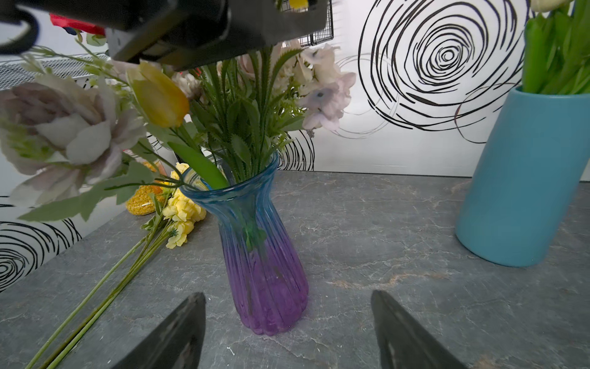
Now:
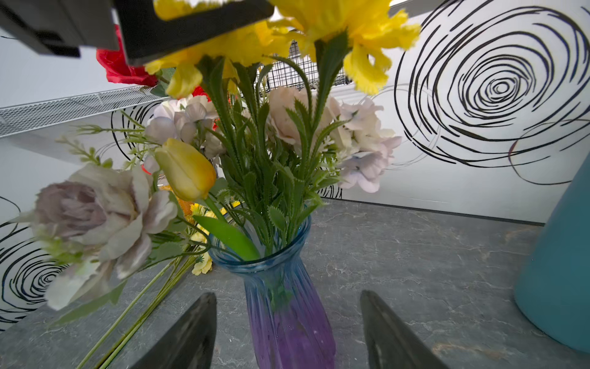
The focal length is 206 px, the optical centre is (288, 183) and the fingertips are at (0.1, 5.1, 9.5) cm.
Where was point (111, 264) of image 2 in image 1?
[80, 174]
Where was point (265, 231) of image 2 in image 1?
[234, 165]
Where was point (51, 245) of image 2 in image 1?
[14, 133]
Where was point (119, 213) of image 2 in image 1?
[84, 118]
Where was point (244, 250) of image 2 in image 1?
[213, 178]
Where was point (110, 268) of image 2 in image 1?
[80, 178]
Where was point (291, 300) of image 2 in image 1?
[265, 240]
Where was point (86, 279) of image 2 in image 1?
[53, 182]
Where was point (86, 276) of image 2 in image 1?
[53, 179]
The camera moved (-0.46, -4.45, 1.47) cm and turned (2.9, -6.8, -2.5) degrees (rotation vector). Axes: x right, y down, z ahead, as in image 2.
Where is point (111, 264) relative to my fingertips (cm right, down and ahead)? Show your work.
Match in image 1: (80, 174)
Lens distortion: small
With the camera's turn undone = (80, 174) rotated by (-2.9, 6.8, 2.5) degrees = (125, 177)
Disparity in y = 177 − 264 = -87 px
Pixels from centre = 177 − 183 = -6 px
Depth = (focal length × move down − pixels from centre × move ahead) / disparity = (206 × (-4.45) − (-6) × 1.47) / (-87) = (-916.7 − (-8.82)) / (-87) = -907.88 / (-87) = 10.4 cm
Right of the camera ≈ -9.0 cm
Down from the camera ≈ 3.8 cm
Offset = (right, down, depth) − fingertips = (-9.0, 3.8, 10.4) − (0.1, 5.1, 9.5) = (-9.1, -1.3, 0.9) cm
Would the fingertips close on that exact spot? no
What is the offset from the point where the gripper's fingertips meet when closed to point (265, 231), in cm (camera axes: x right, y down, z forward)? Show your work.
Match in image 1: (234, 165)
Lens distortion: small, but non-square pixels can throw off triangulation
Estimated depth ≈ 17.7 cm
Right of the camera ≈ -2.0 cm
Down from the camera ≈ 3.8 cm
Offset = (right, down, depth) − fingertips = (-2.0, 3.8, 17.7) − (0.1, 5.1, 9.5) = (-2.1, -1.3, 8.2) cm
Would the fingertips close on that exact spot? no
